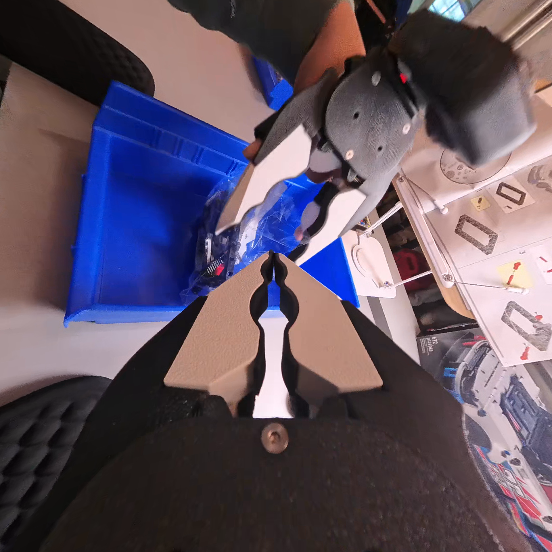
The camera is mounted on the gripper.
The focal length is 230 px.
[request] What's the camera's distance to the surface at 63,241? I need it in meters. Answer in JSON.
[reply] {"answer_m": 0.229}
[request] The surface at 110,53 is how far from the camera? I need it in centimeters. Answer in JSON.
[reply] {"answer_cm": 31.9}
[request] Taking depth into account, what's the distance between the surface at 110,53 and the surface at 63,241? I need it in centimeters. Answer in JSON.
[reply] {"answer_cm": 28.8}
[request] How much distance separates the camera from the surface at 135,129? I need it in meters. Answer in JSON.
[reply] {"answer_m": 0.247}
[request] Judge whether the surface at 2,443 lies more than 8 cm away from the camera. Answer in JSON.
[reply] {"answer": true}
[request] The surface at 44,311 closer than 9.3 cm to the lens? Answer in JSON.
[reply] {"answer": false}
